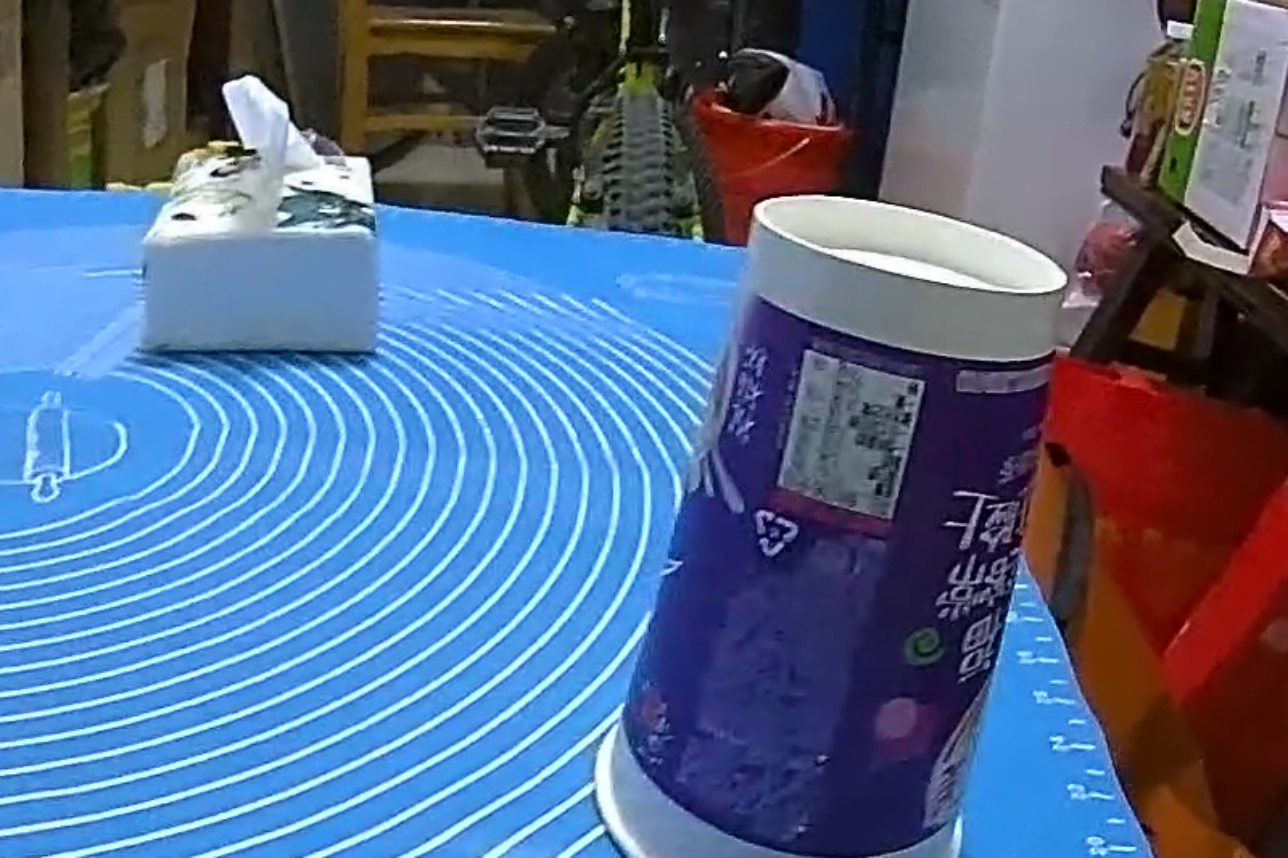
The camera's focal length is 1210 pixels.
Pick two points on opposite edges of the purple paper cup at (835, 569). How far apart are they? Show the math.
Physical size ~ 6.2 cm
Edge pixels: (673, 524), (1007, 617)
Size in pixels = sqrt((1007 - 673)**2 + (617 - 524)**2) = 347 px
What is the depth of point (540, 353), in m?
0.469
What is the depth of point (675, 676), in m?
0.218
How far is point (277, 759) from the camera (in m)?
0.253
